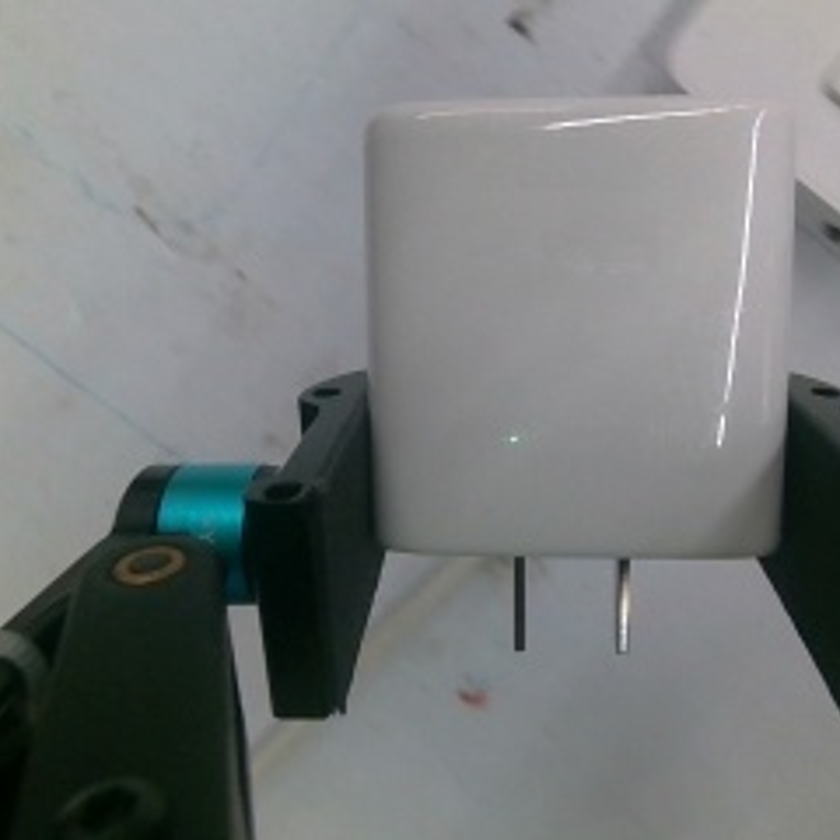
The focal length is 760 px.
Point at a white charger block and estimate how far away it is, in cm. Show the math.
Location: (579, 222)
Opposite edges: (581, 103), (581, 554)
Size in pixels = 554 - 103 = 451 px
True size ~ 5.4 cm
Distance from the camera = focal length * true size / size in pixels = 760 * 5.4 / 451 = 9.1 cm
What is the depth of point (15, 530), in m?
0.25
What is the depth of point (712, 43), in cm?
19.0
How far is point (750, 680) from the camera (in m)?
0.24
